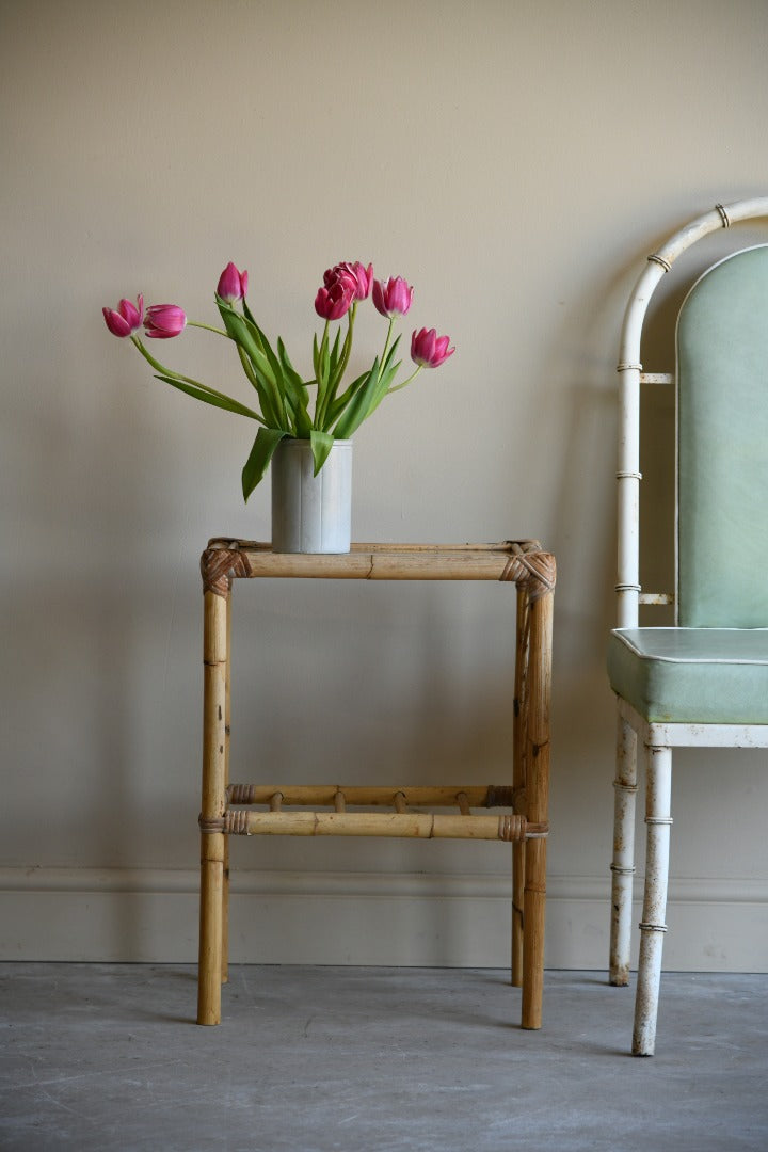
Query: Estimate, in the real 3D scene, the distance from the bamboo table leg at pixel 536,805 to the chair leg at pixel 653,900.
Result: Straight line: 17.0 cm.
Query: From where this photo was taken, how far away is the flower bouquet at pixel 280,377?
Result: Maybe 197.0 cm.
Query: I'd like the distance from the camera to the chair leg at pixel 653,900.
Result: Maybe 186.5 cm.
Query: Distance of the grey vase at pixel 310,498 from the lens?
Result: It's about 194.9 cm away.
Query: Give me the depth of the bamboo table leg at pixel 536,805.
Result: Roughly 194.4 cm from the viewpoint.
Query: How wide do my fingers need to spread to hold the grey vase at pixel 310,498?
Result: Around 8.9 cm across.
